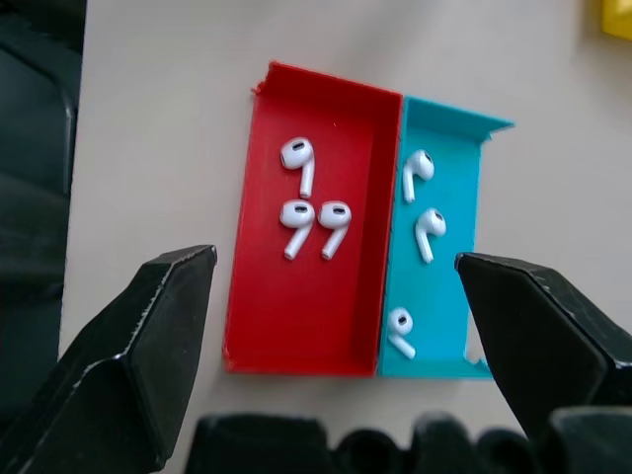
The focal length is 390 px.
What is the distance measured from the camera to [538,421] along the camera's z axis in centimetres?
7.2

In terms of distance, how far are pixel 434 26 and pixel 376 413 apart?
0.239 metres

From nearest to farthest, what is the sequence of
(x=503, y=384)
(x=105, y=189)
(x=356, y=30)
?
(x=503, y=384) < (x=105, y=189) < (x=356, y=30)

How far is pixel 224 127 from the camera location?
20.9 cm

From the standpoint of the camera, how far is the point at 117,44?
0.196 metres

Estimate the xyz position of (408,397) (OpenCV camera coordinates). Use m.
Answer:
(0.056, 0.094, 0.225)

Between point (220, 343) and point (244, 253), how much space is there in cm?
4.8

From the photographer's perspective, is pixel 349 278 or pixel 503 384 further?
pixel 349 278

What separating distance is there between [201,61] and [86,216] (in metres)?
0.100

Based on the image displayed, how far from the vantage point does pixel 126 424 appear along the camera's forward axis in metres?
0.061

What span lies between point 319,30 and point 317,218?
0.364 ft

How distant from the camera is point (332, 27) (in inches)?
9.01

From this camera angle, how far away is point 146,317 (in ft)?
0.204

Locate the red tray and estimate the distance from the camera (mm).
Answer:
(252,297), 205 mm

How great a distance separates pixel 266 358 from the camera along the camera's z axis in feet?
0.640

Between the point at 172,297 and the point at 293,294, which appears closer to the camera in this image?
the point at 172,297

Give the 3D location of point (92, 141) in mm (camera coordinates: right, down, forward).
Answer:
(-108, -46, 191)

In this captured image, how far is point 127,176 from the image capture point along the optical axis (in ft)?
0.638

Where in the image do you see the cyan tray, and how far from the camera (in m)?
[448, 197], 0.241 m
